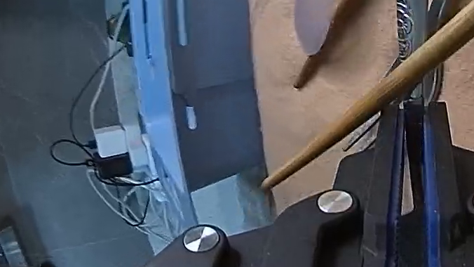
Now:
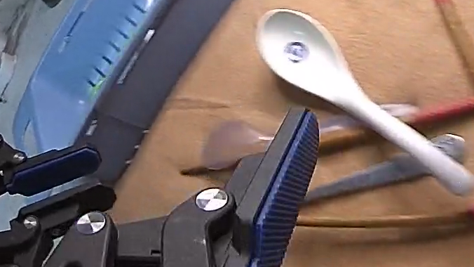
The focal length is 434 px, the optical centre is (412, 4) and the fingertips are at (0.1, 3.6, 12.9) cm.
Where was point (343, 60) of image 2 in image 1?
out of view
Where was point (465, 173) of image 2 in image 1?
out of view
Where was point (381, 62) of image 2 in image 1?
out of view
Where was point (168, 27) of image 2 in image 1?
out of view
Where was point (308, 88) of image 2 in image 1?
out of view
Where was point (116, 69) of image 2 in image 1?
[171, 32]
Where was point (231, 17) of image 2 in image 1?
out of view
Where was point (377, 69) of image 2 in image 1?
out of view
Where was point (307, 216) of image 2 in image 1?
[469, 12]
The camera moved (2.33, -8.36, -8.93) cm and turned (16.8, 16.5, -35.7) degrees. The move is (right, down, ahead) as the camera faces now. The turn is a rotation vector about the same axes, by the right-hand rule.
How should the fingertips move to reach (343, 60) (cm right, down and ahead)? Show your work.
In image 1: out of view, so can't triangulate
Depth ≈ 26.1 cm
Right of the camera = (x - centre x) · depth / focal length = (343 - 412) · 26.1 / 434 = -4.1 cm
Down from the camera = (y - centre y) · depth / focal length = (60 - 4) · 26.1 / 434 = 3.4 cm
Offset = (right, down, depth) - fingertips = (-4.1, 3.4, 26.1) - (0.1, 3.6, 12.9) = (-4.2, -0.2, 13.2) cm
Between the fingers? no
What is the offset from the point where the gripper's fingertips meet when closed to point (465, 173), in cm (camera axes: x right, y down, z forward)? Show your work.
In image 1: out of view, so can't triangulate
Depth ≈ 19.1 cm
Right of the camera ≈ 2.5 cm
Down from the camera ≈ 7.9 cm
Offset = (right, down, depth) - fingertips = (2.5, 7.9, 19.1) - (0.1, 3.6, 12.9) = (2.4, 4.3, 6.2) cm
Between the fingers? no
